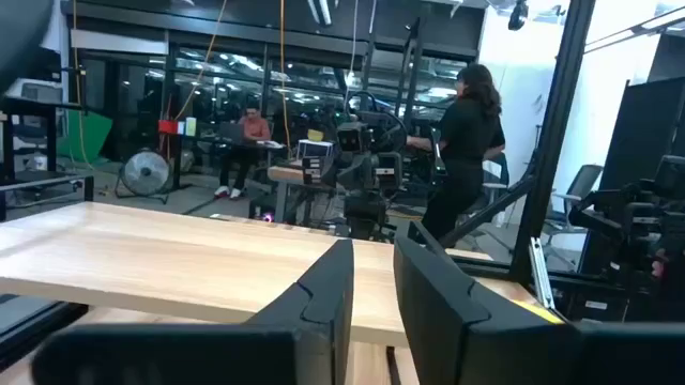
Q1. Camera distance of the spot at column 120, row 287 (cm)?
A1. 23.8 centimetres

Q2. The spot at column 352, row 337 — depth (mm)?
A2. 229 millimetres

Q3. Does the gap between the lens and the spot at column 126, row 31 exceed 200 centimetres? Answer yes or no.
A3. yes

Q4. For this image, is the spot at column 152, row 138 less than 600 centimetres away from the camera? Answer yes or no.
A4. yes

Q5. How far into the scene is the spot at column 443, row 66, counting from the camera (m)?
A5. 4.228 metres

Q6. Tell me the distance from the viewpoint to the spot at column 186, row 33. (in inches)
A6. 167.7 inches

